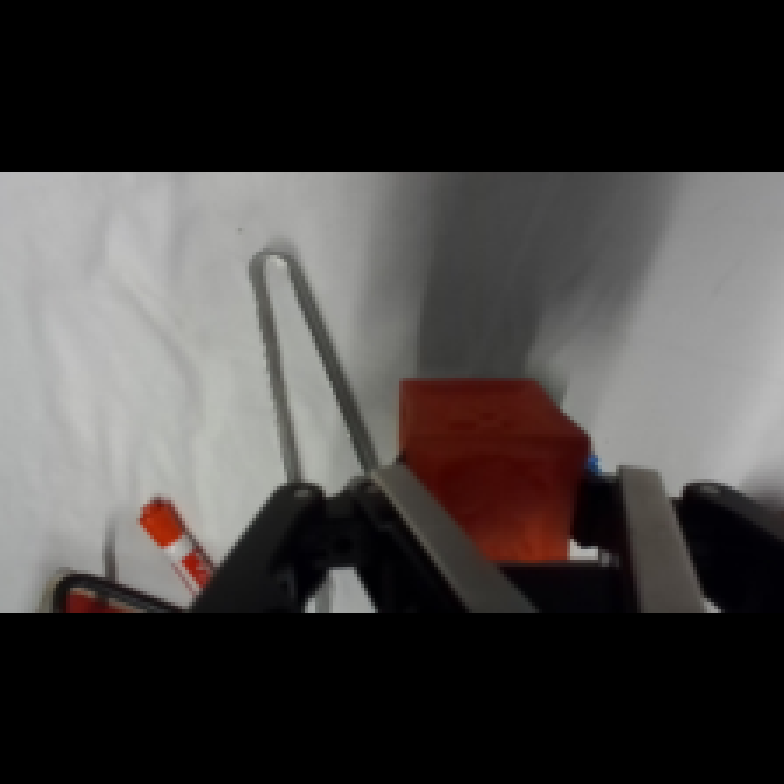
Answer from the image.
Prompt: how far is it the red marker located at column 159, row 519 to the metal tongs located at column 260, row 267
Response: About 17.5 cm

